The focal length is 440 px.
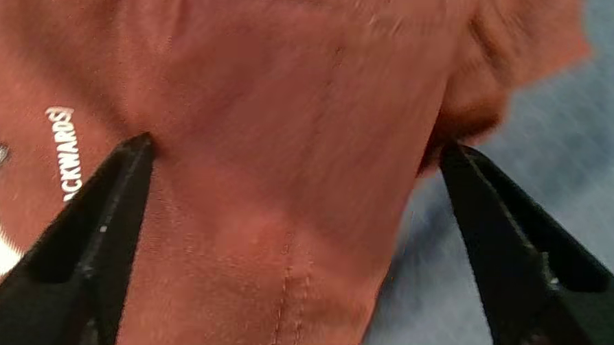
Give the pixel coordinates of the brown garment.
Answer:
(266, 75)

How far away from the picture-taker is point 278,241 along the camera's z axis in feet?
0.448

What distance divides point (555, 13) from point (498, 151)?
43mm

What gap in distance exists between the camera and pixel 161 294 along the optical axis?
13.8 cm

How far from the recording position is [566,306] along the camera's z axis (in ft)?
0.243

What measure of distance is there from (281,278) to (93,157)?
0.222ft

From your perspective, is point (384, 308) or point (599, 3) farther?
point (384, 308)

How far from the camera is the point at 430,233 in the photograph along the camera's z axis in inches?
6.32

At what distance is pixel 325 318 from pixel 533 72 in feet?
0.327

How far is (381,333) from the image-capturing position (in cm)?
17.8

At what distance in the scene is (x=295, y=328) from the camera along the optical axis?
0.479 feet

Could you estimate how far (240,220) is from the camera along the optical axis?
134 millimetres

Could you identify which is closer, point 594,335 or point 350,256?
point 594,335

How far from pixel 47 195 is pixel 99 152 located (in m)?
0.023

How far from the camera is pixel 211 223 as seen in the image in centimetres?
13.3

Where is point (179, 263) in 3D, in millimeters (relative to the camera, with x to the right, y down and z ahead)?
(-41, 29, 136)

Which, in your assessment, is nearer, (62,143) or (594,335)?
(594,335)

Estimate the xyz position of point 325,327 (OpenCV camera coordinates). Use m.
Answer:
(0.006, 0.051, 0.148)
